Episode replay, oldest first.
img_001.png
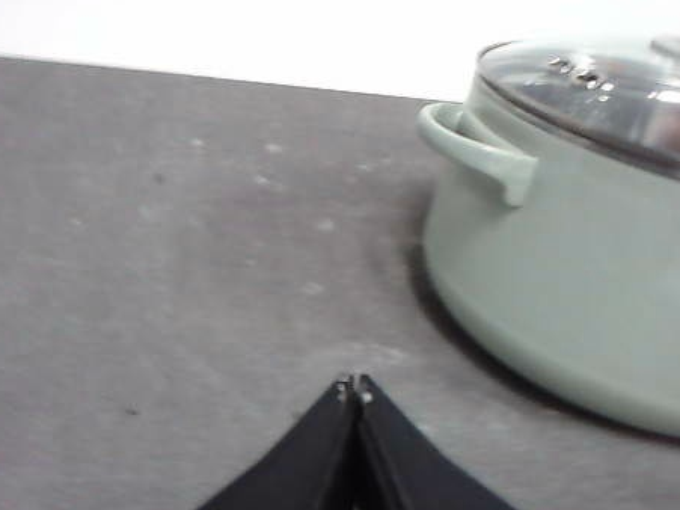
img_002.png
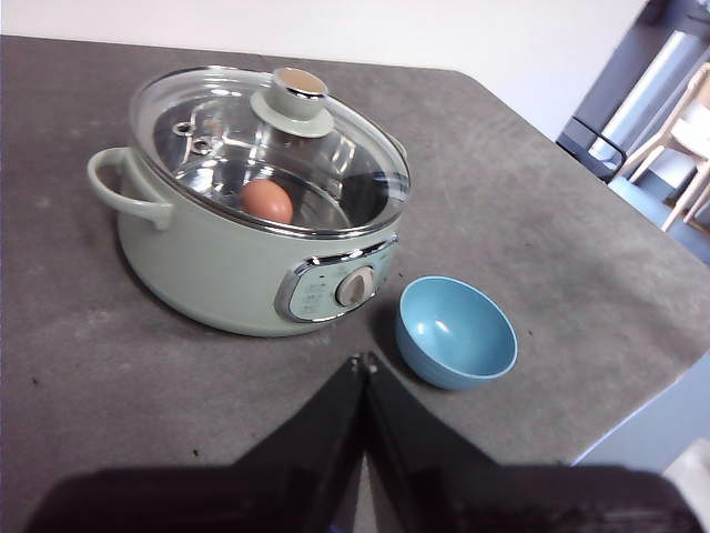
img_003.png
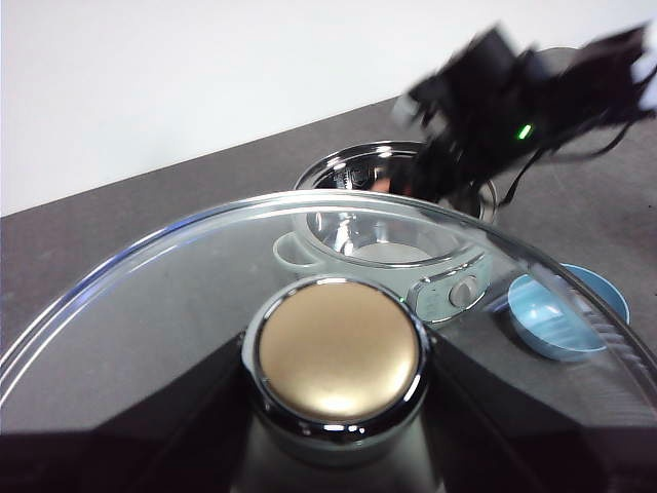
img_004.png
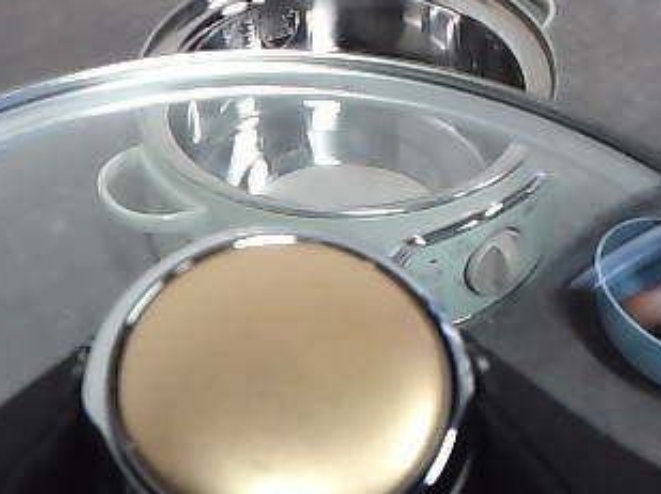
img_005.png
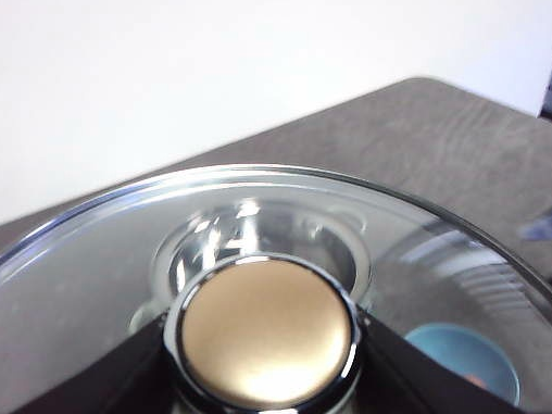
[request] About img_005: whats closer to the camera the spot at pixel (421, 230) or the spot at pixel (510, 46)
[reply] the spot at pixel (421, 230)
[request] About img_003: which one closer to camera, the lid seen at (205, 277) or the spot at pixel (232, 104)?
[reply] the lid seen at (205, 277)
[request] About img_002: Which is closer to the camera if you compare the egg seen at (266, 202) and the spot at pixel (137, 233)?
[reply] the spot at pixel (137, 233)
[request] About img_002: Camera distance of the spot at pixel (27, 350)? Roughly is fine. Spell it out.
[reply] thirty-seven centimetres
